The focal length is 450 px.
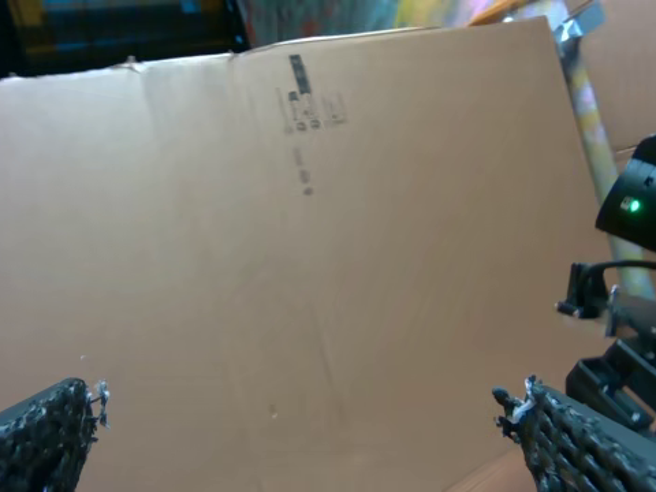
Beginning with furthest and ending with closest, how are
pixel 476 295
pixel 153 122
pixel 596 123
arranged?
pixel 596 123 > pixel 476 295 > pixel 153 122

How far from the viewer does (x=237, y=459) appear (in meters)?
0.59

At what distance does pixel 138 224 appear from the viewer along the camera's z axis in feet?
1.92

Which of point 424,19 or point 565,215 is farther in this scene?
point 424,19

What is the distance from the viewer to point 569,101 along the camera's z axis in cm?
95.9

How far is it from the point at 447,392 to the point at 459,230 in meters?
0.28

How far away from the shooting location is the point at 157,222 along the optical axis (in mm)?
596

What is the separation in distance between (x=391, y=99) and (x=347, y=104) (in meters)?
0.09

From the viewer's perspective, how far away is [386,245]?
2.401ft

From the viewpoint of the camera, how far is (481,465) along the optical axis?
0.75m

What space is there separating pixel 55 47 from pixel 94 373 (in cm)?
270.4

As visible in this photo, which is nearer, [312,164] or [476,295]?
[312,164]

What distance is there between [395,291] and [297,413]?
0.801 feet

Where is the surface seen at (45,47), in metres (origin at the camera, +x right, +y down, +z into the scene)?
(-1.635, -1.153, 2.492)

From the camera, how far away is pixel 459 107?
83.5cm

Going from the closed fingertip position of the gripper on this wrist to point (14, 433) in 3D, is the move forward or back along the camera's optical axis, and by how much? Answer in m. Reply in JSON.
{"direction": "back", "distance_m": 0.026}

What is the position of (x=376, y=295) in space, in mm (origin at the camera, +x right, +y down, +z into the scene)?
(77, 79, 713)

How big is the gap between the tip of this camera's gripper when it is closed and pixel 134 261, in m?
0.54

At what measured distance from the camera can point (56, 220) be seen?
21.57 inches

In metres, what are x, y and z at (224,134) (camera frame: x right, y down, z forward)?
(-0.153, -0.164, 0.650)

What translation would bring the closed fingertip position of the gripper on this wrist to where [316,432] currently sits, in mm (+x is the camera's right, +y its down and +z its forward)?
(-13, 237, 548)

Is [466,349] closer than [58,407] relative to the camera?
No

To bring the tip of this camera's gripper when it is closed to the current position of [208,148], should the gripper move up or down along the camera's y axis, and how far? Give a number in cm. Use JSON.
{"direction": "up", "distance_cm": 17.6}

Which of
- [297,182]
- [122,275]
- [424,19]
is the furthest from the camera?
[424,19]

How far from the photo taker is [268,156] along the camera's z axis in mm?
672

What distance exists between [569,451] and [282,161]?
0.63 metres

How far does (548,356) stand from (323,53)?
680 millimetres
